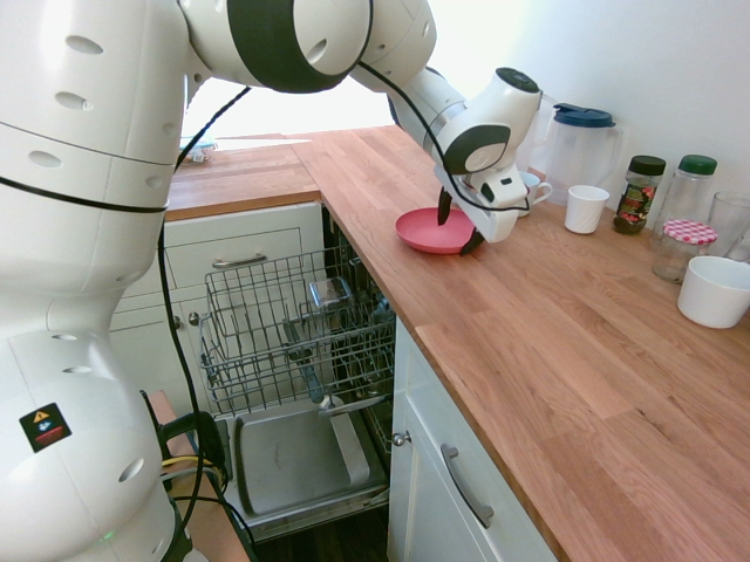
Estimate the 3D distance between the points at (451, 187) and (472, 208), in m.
0.068
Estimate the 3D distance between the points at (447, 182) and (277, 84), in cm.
57.4
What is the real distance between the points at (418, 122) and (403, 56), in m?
0.221
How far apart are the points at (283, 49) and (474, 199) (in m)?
0.559
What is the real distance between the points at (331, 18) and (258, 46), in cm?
4.7
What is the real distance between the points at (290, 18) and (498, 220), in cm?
53.6
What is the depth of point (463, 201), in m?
0.812
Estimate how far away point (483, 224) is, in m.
0.777
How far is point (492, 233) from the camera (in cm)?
75.6
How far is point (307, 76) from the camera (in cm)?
29.2
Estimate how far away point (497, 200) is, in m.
0.708
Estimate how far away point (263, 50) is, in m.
0.276
